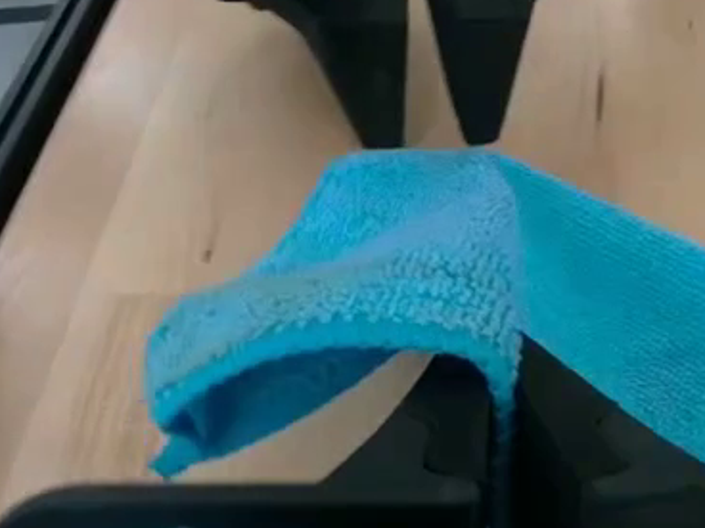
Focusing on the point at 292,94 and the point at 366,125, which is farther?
the point at 292,94

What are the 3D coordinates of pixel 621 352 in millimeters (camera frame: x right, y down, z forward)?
(75, 25, 166)

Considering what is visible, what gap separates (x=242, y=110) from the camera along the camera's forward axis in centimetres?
26.5

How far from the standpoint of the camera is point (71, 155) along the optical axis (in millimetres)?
278

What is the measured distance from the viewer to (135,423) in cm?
20.6

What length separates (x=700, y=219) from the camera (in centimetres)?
18.6

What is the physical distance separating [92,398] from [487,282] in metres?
0.16

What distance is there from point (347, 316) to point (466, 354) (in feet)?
0.06

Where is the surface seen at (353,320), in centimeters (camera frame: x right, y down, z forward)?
(0.0, 0.8, 9.1)

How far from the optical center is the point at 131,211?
253 mm

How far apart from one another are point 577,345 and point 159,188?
17.0cm

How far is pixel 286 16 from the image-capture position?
235 mm

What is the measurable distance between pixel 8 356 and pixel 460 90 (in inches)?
7.06

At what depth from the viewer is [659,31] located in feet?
0.75

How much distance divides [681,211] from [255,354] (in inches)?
6.15

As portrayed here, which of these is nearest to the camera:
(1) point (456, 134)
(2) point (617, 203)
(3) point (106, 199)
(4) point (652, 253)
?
(4) point (652, 253)

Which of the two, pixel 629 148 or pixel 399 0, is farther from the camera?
pixel 399 0

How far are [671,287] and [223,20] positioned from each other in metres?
0.23

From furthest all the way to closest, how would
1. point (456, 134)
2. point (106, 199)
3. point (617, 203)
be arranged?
point (106, 199) → point (456, 134) → point (617, 203)

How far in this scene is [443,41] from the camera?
0.581 feet

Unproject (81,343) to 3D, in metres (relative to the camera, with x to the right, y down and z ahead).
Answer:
(-0.092, 0.027, 0.228)

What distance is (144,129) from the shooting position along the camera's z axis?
275 millimetres

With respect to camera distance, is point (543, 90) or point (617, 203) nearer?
point (617, 203)
